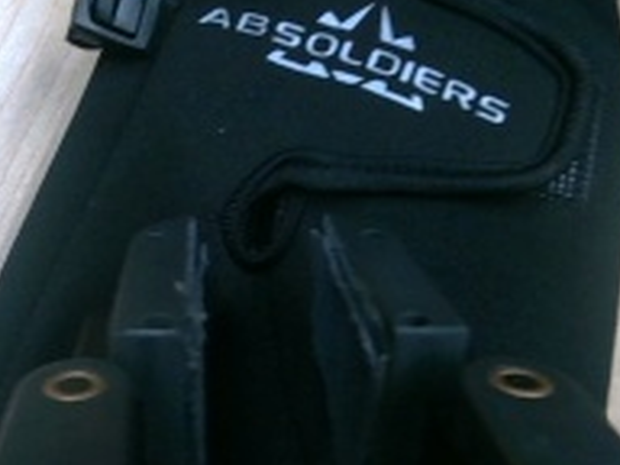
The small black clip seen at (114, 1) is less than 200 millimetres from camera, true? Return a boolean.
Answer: True
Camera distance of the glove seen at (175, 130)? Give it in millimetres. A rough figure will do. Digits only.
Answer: 100
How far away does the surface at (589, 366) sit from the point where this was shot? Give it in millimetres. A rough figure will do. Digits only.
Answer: 111
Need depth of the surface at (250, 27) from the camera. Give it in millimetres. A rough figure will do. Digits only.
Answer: 105
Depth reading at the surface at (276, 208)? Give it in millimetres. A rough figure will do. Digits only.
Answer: 101
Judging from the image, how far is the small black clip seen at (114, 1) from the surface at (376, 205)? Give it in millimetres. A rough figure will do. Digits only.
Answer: 48
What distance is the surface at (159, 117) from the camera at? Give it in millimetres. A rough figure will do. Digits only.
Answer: 101
